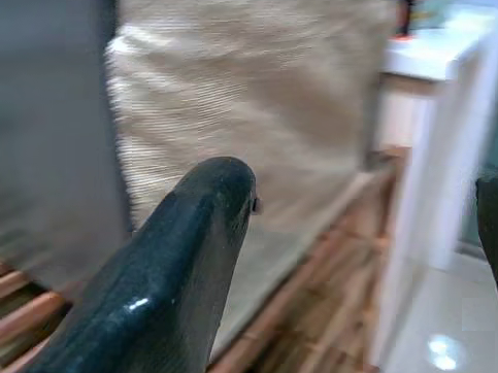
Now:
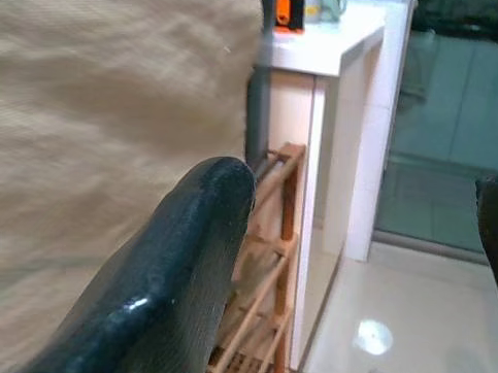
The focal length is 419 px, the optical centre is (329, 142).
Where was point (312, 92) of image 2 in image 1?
[419, 96]
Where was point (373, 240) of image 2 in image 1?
[458, 251]
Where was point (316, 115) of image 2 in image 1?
[423, 120]
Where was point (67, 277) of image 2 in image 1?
hidden
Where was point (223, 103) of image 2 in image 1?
[354, 102]
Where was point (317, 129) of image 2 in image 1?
[423, 133]
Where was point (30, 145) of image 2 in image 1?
[233, 128]
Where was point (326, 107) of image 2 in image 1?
[434, 112]
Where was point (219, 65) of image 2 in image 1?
[356, 67]
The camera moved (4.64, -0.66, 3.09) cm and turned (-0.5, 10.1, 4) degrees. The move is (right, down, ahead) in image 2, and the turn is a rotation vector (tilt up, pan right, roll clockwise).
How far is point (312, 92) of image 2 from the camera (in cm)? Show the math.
In image 1: (419, 96)
Lens distortion: small
Corrected for the turn = (419, 96) rotated by (0.5, -10.1, -4) degrees = (340, 90)
Disparity in x = 340 - 312 = 28 px
Pixels from centre = 340 - 329 = 11 px
Depth = (focal length * move right - pixels from centre * move ahead) / disparity = (419 * 4.64 - 11 * 3.09) / 28 = (1944.16 - 33.99) / 28 = 1910.17 / 28 = 68.2 cm
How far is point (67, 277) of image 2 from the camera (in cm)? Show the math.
In image 1: hidden, so can't triangulate
Depth ≈ 24.2 cm
